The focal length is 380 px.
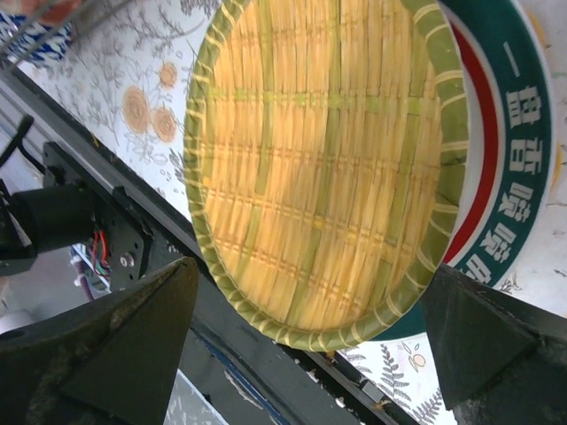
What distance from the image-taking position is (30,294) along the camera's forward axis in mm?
610

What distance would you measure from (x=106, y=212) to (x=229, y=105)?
0.230 m

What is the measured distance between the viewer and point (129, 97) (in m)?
0.340

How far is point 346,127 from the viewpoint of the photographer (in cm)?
16.6

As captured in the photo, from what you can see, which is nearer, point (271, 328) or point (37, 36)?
point (271, 328)

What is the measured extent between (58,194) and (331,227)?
1.036ft

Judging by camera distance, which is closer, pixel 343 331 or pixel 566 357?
pixel 566 357

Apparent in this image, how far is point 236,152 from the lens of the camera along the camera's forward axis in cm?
22.3

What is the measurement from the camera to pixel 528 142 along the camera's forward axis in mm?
136

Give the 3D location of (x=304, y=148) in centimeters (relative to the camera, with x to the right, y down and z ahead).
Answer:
(1.1, -3.1, 18.9)

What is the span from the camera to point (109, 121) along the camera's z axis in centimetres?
36.8

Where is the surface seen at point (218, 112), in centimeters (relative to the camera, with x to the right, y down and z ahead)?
(-3.7, -5.8, 22.6)

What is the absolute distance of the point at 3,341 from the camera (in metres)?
0.070

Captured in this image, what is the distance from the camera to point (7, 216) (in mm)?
338

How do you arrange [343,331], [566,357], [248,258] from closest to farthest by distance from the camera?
1. [566,357]
2. [343,331]
3. [248,258]

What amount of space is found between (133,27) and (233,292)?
0.237 meters

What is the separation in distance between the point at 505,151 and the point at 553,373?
0.108 meters

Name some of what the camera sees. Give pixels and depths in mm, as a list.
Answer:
- yellow plate (319, 169): 182 mm
